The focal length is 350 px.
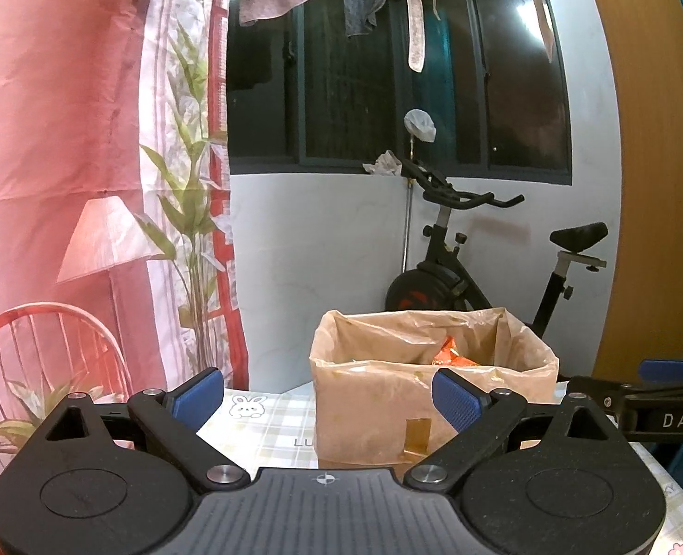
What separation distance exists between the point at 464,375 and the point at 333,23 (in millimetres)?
1989

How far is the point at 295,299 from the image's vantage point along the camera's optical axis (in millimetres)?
1474

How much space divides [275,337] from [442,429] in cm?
114.0

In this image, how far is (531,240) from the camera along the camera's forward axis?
1394 millimetres

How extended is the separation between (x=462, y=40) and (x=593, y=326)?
1646 mm

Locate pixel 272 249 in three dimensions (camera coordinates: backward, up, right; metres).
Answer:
(-1.354, 0.113, -0.273)

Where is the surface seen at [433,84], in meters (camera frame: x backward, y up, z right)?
(-1.808, 1.164, 0.564)

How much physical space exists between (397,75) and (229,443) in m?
2.056

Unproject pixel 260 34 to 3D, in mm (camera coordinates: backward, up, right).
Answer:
(-1316, 1157, -368)

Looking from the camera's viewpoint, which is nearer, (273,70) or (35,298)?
(35,298)

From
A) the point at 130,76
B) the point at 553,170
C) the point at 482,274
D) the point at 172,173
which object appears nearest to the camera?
the point at 130,76

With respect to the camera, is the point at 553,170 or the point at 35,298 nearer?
the point at 35,298

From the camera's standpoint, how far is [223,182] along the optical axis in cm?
87.2

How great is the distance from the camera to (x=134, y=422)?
0.250ft

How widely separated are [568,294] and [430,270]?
63.1 centimetres

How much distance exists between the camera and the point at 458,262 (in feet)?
4.749

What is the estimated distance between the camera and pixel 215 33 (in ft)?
2.409

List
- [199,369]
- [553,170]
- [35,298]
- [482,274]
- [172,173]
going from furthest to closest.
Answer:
1. [482,274]
2. [553,170]
3. [199,369]
4. [172,173]
5. [35,298]

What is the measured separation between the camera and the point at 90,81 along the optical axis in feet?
1.230

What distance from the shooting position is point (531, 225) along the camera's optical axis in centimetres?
138.8

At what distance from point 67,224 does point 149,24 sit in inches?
17.50

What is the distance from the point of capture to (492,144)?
1581 mm

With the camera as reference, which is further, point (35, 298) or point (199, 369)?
point (199, 369)
